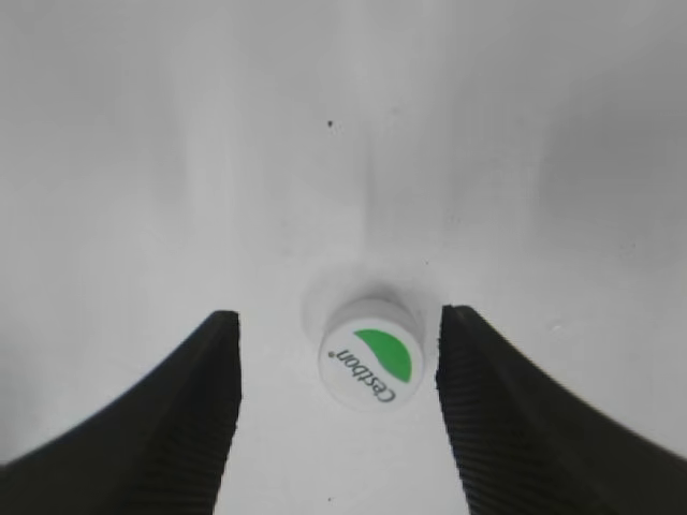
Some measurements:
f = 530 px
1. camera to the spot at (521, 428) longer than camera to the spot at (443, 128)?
No.
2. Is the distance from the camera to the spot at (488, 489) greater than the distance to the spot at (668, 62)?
No.
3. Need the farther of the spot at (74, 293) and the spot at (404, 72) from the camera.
The spot at (74, 293).
